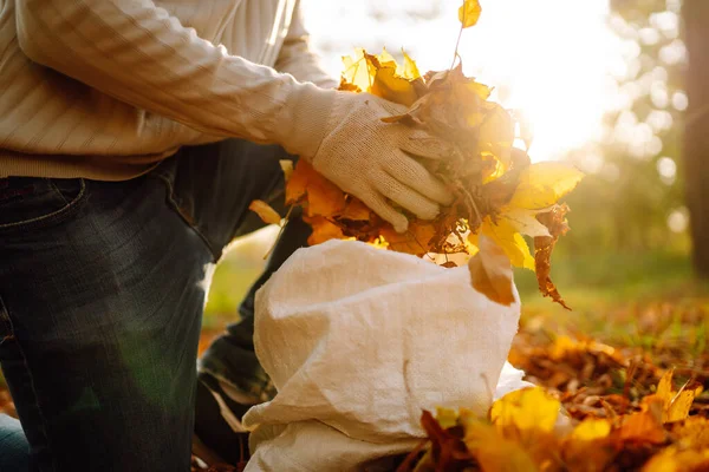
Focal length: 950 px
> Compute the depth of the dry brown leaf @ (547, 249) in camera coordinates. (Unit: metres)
1.06 m
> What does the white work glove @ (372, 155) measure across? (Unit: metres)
0.11 m
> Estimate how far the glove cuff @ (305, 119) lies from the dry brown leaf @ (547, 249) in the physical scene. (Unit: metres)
0.31 m
